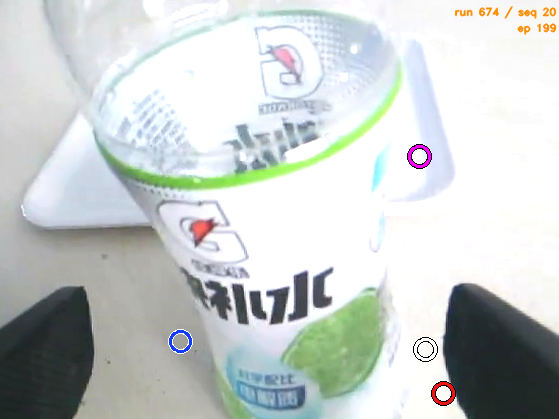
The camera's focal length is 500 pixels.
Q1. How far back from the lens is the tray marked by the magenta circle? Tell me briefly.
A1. 33.0 centimeters from the camera.

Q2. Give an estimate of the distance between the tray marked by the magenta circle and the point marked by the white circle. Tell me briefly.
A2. Around 13.4 centimeters, point to point.

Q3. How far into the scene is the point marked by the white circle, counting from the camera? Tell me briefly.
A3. 24.5 centimeters.

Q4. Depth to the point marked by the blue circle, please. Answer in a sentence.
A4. That's 25.7 centimeters.

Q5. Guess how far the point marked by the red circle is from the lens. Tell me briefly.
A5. Close to 22.9 centimeters.

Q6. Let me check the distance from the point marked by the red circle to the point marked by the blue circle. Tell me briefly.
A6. Just about 12.6 centimeters.

